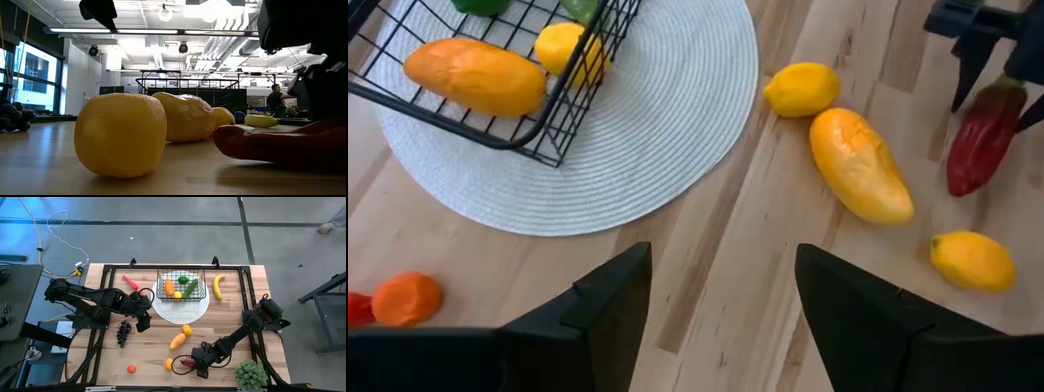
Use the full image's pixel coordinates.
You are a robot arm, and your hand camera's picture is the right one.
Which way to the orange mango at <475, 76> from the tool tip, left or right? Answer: Left.
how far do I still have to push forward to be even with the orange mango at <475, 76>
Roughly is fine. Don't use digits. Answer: Twenty centimetres.
